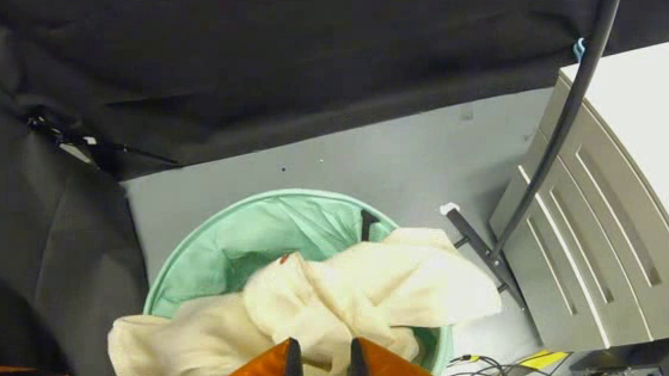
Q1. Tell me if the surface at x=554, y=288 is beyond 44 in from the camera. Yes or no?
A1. No.

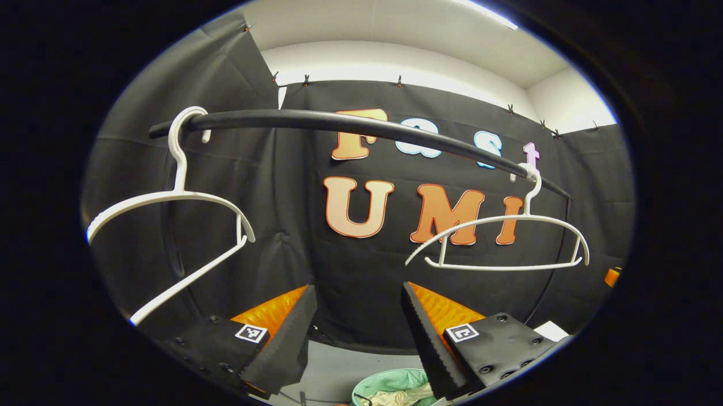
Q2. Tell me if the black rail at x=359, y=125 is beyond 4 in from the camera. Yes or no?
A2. Yes.

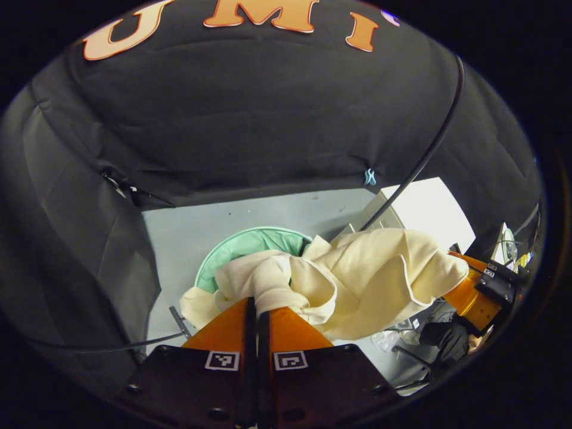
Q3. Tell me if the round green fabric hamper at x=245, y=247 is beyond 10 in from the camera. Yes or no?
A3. Yes.

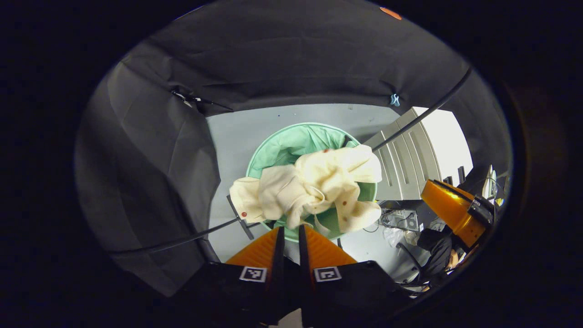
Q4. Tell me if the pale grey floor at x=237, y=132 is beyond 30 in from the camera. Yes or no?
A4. Yes.

